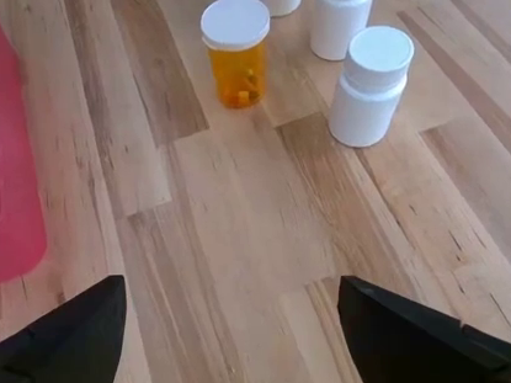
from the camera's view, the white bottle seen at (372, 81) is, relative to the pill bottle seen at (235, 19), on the right.
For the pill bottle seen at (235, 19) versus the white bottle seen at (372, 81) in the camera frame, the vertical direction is up.
